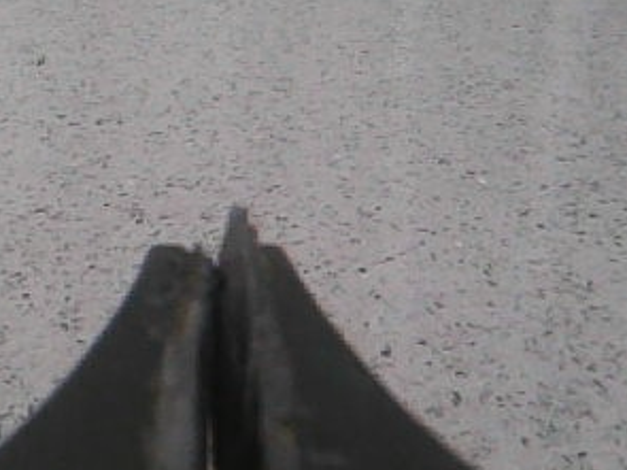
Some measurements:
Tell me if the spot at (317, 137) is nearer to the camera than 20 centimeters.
No
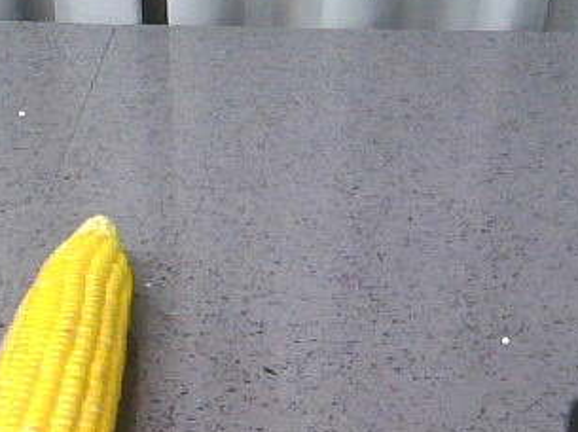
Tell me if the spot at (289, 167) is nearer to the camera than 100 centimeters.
Yes
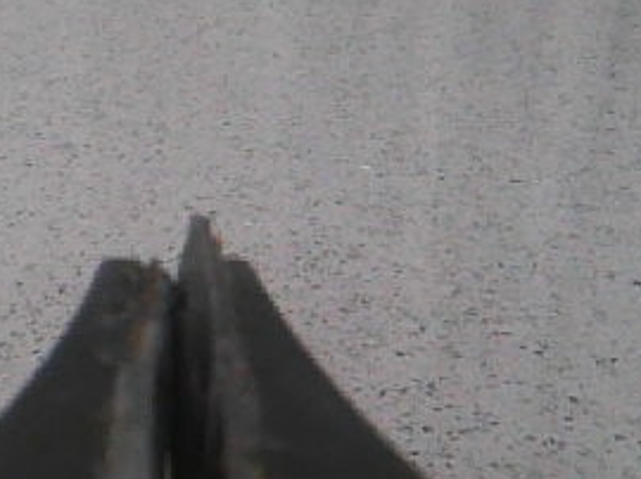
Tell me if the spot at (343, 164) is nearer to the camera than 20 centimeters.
No
